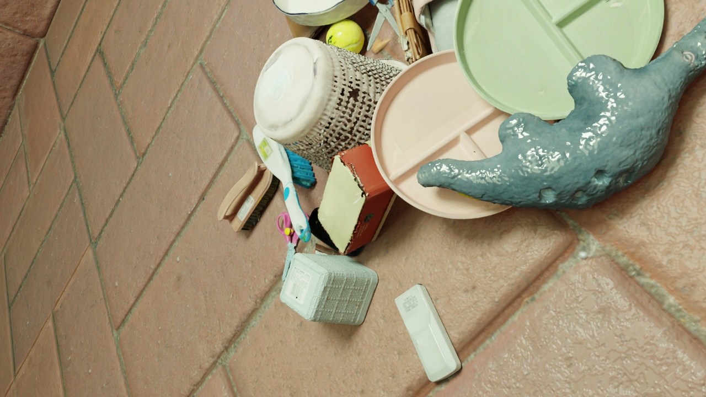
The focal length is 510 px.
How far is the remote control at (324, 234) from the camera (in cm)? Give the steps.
Edge pixels: (309, 215), (357, 256)
Physical span across the line of sight: about 10.4 cm
Span in the image = sqrt((357 - 309)^2 + (256 - 215)^2) = 63 px
Depth = focal length * physical span / span in the image = 510 * 10.4 / 63 = 84.2 cm
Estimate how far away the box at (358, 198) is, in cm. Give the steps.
Edge pixels: (371, 147), (332, 244)
Physical span across the line of sight: about 14.9 cm
Span in the image = sqrt((371 - 332)^2 + (244 - 147)^2) = 105 px
Depth = focal length * physical span / span in the image = 510 * 14.9 / 105 = 72.4 cm
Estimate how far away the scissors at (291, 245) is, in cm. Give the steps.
Edge pixels: (279, 214), (286, 277)
Physical span across the line of sight: about 11.3 cm
Span in the image = sqrt((286 - 279)^2 + (277 - 214)^2) = 63 px
Depth = focal length * physical span / span in the image = 510 * 11.3 / 63 = 91.5 cm
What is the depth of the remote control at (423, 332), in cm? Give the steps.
Edge pixels: (407, 289), (448, 377)
Physical span across the line of sight: about 13.2 cm
Span in the image = sqrt((448 - 407)^2 + (377 - 289)^2) = 97 px
Depth = focal length * physical span / span in the image = 510 * 13.2 / 97 = 69.4 cm
